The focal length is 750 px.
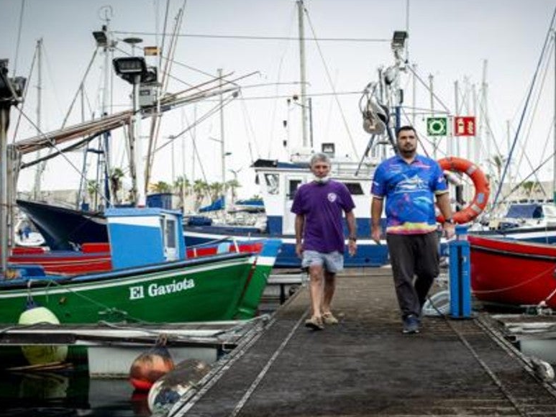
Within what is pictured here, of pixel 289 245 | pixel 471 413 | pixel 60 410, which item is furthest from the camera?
pixel 289 245

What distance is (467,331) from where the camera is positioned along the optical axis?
770 cm

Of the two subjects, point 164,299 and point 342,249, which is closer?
point 342,249

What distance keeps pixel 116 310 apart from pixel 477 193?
642cm

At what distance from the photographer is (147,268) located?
11627 mm

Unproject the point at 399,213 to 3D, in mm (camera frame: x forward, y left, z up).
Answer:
(7507, -1228, -47)

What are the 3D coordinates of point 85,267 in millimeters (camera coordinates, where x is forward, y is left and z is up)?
(17171, 4359, -1350)

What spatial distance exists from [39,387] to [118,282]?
81.1 inches

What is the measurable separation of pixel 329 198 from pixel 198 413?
3.84 meters

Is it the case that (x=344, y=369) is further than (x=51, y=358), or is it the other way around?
(x=51, y=358)

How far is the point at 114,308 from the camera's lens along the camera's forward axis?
463 inches

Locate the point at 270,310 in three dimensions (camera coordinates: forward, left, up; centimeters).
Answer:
(1851, 19, -254)

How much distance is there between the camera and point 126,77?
45.0 feet

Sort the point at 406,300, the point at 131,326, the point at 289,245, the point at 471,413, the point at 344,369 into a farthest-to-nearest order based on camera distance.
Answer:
the point at 289,245, the point at 131,326, the point at 406,300, the point at 344,369, the point at 471,413

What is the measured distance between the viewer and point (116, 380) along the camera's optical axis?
1020cm

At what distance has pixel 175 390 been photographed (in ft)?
22.0

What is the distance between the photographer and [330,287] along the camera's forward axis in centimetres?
839

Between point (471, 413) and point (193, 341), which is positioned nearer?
point (471, 413)

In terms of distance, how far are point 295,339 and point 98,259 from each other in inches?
426

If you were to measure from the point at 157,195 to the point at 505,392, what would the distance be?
17.3 meters

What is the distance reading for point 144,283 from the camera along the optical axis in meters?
11.8

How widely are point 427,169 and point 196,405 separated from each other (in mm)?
3815

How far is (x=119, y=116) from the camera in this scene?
19.1 m
